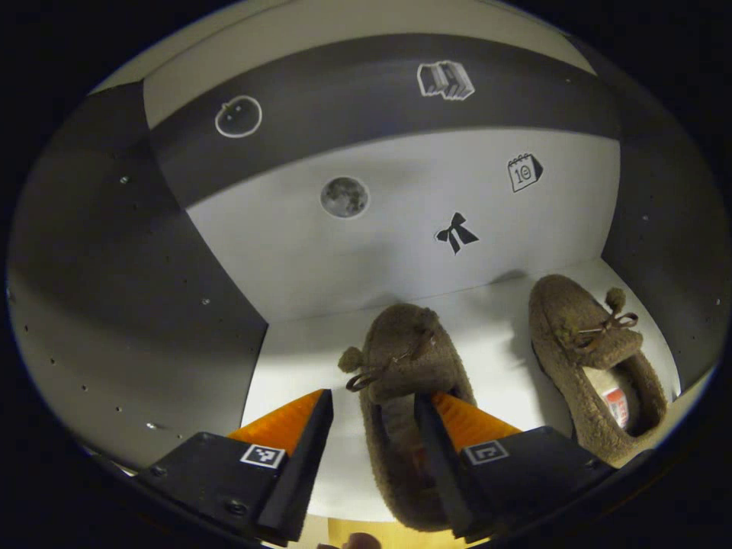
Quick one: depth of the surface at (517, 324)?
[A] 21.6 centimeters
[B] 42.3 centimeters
A
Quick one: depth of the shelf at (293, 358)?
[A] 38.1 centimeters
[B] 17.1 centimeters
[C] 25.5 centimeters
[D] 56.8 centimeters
C
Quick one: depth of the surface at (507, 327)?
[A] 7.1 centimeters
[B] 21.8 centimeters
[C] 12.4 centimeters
B
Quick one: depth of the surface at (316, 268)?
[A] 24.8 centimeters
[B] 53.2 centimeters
A
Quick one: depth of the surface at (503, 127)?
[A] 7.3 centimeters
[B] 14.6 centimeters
B
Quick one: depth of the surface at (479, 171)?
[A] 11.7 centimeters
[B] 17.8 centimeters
B
